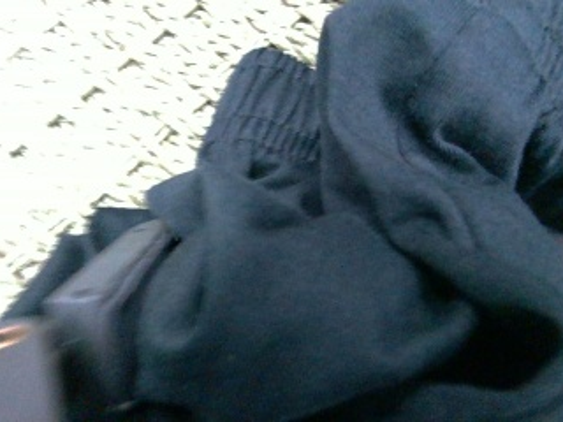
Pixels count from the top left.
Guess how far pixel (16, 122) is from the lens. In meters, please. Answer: about 0.115 meters
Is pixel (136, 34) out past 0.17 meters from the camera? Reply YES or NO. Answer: NO
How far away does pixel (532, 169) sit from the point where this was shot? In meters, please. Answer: about 0.090 meters
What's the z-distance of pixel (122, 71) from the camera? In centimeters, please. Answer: about 11.8 centimeters
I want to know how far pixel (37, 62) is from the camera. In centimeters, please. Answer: about 11.8 centimeters
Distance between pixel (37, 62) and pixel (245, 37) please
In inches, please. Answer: about 2.4 inches
